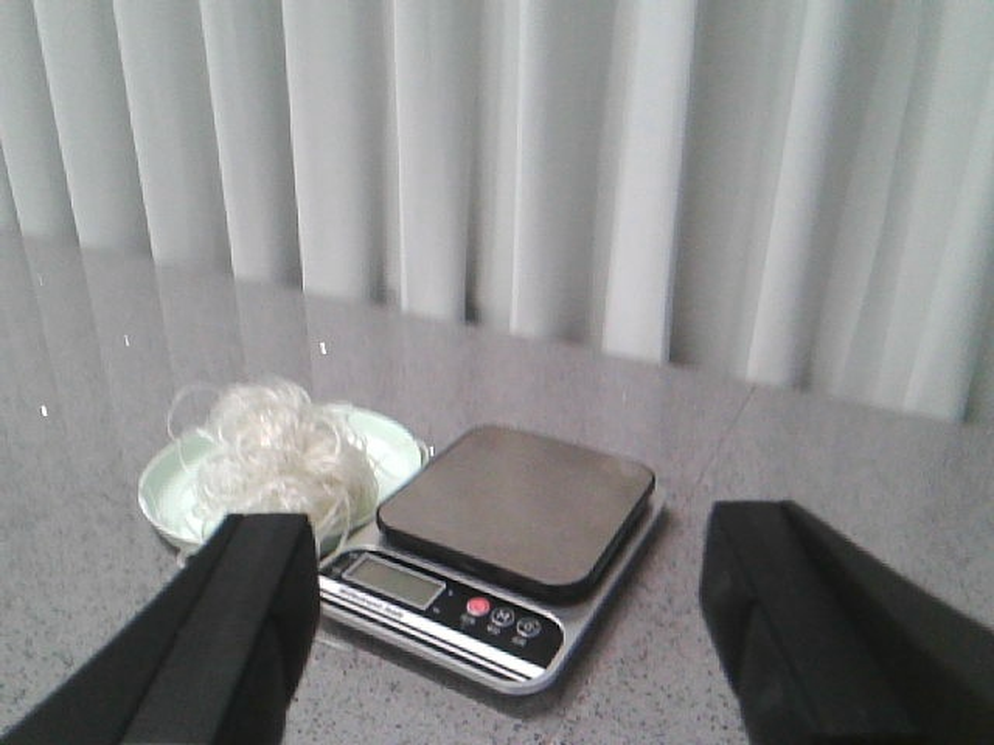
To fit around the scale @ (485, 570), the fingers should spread 5.6 inches.
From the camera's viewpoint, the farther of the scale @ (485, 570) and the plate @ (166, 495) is the plate.
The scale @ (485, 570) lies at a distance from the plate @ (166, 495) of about 9.2 inches.
